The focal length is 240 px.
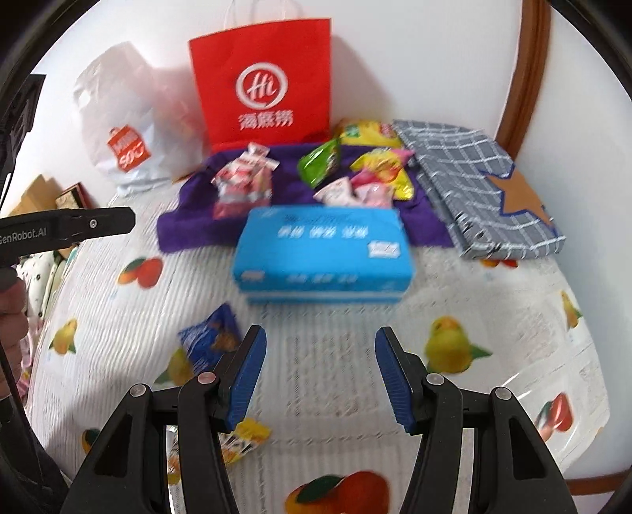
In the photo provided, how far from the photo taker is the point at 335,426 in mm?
163

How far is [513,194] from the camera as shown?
0.323m

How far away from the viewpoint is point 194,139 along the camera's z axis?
1.231ft

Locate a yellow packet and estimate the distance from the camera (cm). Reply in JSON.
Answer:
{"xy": [245, 435], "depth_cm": 14.4}

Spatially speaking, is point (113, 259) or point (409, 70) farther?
point (409, 70)

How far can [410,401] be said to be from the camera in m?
0.067

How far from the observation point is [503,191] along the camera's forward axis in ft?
1.093

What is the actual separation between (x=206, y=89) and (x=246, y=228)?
0.984 ft

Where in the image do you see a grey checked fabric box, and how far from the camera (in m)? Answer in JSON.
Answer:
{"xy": [478, 182], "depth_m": 0.348}

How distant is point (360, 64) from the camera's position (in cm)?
35.0

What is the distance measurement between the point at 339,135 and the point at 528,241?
379mm

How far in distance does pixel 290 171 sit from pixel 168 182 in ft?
0.846

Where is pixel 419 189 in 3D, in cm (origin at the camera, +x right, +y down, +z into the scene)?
(13.4, -10.9, 29.8)

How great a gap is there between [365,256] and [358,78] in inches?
16.47

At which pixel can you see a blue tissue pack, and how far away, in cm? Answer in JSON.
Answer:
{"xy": [322, 253], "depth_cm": 20.1}

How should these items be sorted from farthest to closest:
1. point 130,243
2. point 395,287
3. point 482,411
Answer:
point 130,243, point 395,287, point 482,411

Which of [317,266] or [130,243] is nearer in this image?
[317,266]

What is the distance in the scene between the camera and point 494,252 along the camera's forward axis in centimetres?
24.6

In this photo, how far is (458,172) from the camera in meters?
0.357

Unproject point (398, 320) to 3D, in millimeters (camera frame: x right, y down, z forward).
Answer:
(75, 49, 225)
